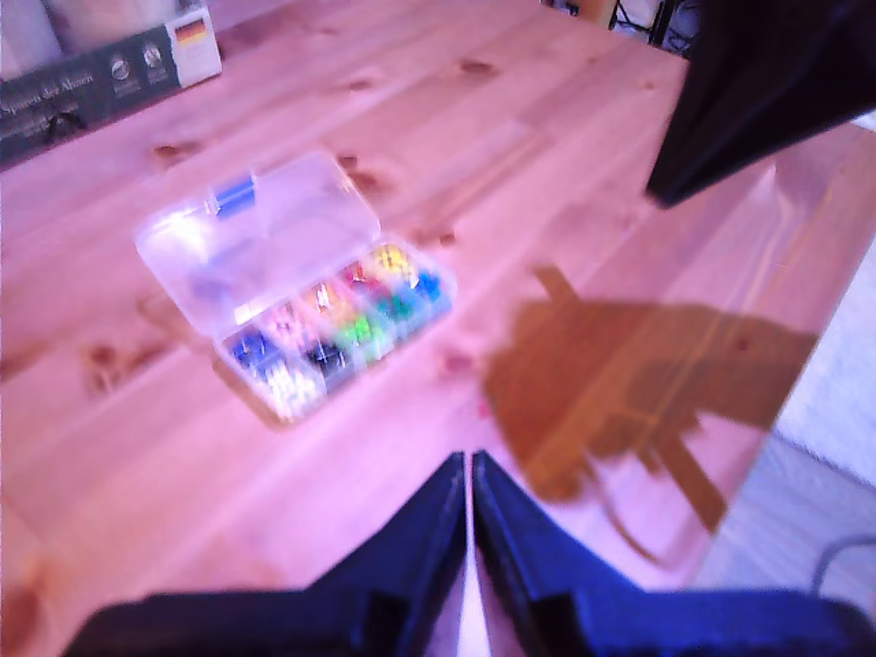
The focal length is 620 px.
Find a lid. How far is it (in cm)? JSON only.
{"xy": [229, 252], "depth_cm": 38.4}
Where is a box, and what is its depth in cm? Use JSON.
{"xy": [281, 267], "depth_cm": 37.8}
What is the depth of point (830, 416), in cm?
109.6
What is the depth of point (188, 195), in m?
0.415
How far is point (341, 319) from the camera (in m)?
0.341
